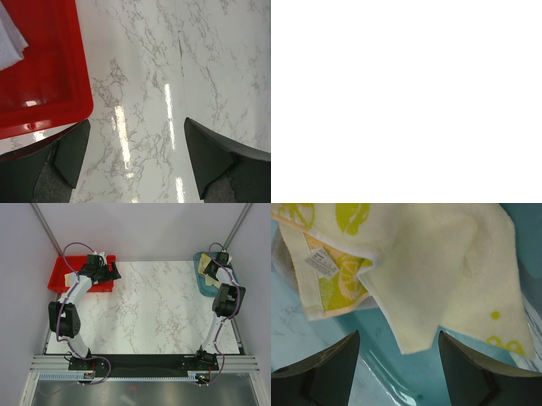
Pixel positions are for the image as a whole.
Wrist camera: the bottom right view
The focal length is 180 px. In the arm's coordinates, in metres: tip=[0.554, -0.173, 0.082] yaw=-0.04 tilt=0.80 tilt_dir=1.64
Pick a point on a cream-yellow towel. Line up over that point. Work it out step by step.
Cream-yellow towel: at (437, 271)
Going straight down, the gripper lands at: (403, 327)
Gap right in the picture ≈ 0.036 m
Gap up in the picture ≈ 0.059 m
Picture right, in the arm's axes = (cos(yaw), sin(yaw)) = (cos(-0.04), sin(-0.04)) = (0.999, -0.040)
Picture up, in the arm's axes = (-sin(yaw), cos(yaw)) = (0.040, 0.999)
Move = gap right × picture right + gap up × picture up = 0.036 × (0.999, -0.040) + 0.059 × (0.040, 0.999) = (0.038, 0.058) m
Goal = tip + move = (0.554, -0.173) + (0.038, 0.058) = (0.592, -0.115) m
Length of the move = √(0.038² + 0.058²) = 0.069 m
Already lined up (within 0.02 m)? 0.069 ≥ 0.02, so no
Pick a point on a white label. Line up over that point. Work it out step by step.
White label: at (320, 262)
Going straight down, the gripper lands at: (403, 327)
Gap right in the picture ≈ -0.081 m
Gap up in the picture ≈ 0.069 m
Picture right, in the arm's axes = (cos(yaw), sin(yaw)) = (cos(-0.04), sin(-0.04)) = (0.999, -0.040)
Picture up, in the arm's axes = (-sin(yaw), cos(yaw)) = (0.040, 0.999)
Move = gap right × picture right + gap up × picture up = -0.081 × (0.999, -0.040) + 0.069 × (0.040, 0.999) = (-0.078, 0.072) m
Goal = tip + move = (0.554, -0.173) + (-0.078, 0.072) = (0.476, -0.101) m
Length of the move = √((-0.078)² + 0.072²) = 0.106 m
Already lined up (within 0.02 m)? 0.106 ≥ 0.02, so no
